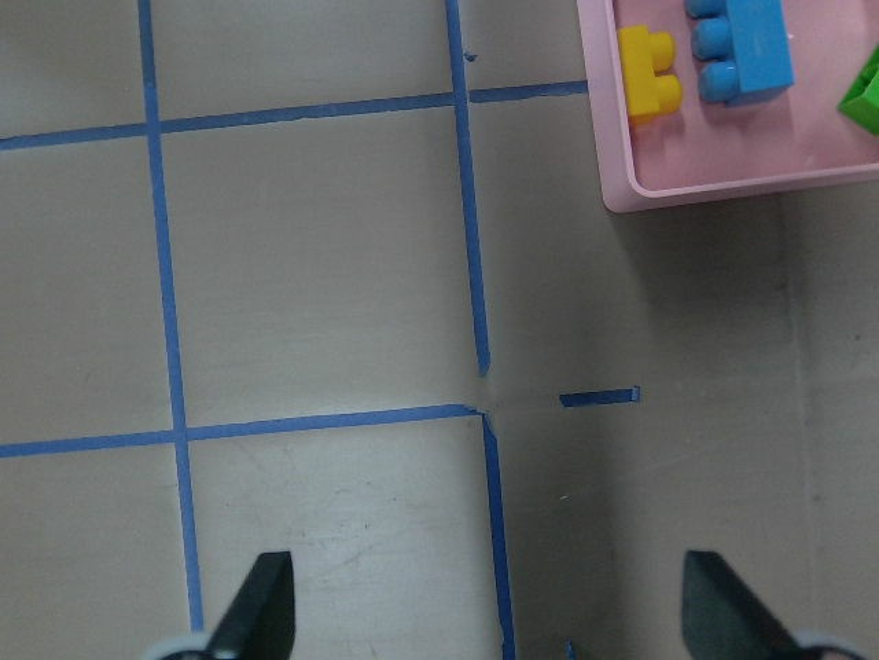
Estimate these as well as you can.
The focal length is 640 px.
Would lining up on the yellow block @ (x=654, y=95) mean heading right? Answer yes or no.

Yes.

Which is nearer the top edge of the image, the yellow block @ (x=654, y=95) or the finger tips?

The yellow block @ (x=654, y=95).

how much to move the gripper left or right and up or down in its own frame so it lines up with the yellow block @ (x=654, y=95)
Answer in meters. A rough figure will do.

0.14 meters right and 0.19 meters up.

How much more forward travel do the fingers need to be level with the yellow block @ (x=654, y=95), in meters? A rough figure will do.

0.32 meters.

